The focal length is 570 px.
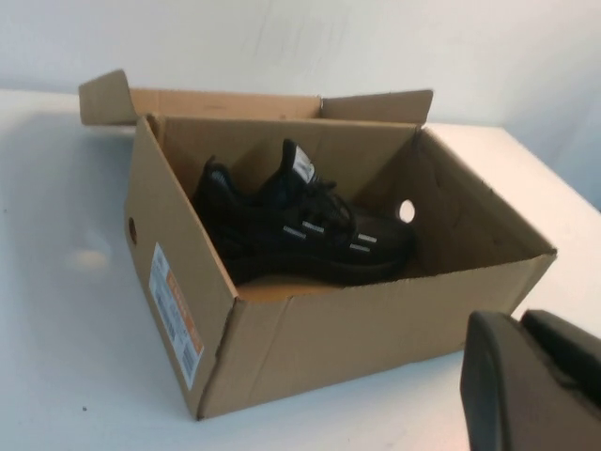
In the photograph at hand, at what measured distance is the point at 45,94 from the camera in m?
0.695

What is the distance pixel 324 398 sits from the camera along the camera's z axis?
1.531 ft

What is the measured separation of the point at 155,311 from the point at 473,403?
392mm

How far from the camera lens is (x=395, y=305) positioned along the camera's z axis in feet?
1.390

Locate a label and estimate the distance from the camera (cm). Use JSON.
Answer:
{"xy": [174, 316], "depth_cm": 43.0}

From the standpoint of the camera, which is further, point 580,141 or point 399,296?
point 580,141

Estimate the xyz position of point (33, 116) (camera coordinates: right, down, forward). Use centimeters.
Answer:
(-29.9, -13.9, 65.3)

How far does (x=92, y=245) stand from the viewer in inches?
20.56

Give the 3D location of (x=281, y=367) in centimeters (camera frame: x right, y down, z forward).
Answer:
(-1.2, 9.4, 41.4)

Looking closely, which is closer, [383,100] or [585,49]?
[383,100]

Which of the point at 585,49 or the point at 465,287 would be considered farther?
the point at 585,49

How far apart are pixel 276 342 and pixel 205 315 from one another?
0.169 ft

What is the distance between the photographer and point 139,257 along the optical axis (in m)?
0.498

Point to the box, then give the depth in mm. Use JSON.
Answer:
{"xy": [310, 337], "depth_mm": 400}

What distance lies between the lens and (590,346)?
0.096 metres

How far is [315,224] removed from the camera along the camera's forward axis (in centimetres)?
52.8

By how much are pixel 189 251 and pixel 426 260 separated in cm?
32.6

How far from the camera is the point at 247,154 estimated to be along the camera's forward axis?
21.43 inches

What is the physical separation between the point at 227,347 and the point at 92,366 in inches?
4.93
